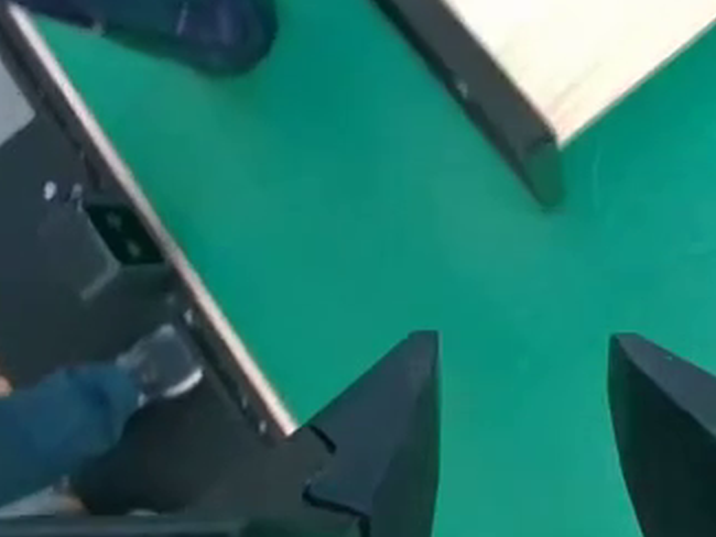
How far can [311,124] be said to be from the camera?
1.304 feet

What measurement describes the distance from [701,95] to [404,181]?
15.9cm

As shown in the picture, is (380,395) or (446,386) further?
(446,386)

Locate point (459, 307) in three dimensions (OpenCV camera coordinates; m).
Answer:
(0.053, 0.020, 0.371)

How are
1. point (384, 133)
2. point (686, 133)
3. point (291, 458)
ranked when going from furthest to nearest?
point (384, 133) > point (686, 133) > point (291, 458)

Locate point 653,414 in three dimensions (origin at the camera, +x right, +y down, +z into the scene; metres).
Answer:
(0.036, 0.018, 0.085)

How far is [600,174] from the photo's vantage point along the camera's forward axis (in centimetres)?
35.0

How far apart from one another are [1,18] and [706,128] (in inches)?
16.09

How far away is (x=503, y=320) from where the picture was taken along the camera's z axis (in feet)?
1.195

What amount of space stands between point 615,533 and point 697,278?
0.440 feet

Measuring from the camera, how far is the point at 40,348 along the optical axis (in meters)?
1.509

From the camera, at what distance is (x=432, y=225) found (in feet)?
1.235

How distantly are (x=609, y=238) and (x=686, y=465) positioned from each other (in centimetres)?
28.9

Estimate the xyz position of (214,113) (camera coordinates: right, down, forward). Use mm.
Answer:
(-78, -87, 415)

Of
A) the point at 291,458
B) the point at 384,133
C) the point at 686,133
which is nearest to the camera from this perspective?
the point at 291,458

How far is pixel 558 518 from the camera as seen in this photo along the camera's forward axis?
0.354 meters

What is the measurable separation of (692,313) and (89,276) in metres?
0.298

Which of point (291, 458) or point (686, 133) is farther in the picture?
point (686, 133)

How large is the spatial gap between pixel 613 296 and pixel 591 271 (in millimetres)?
16

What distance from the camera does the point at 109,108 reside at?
0.434 meters

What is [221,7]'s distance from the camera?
0.338m

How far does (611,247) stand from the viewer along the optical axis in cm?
34.8

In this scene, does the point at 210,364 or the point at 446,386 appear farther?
the point at 210,364
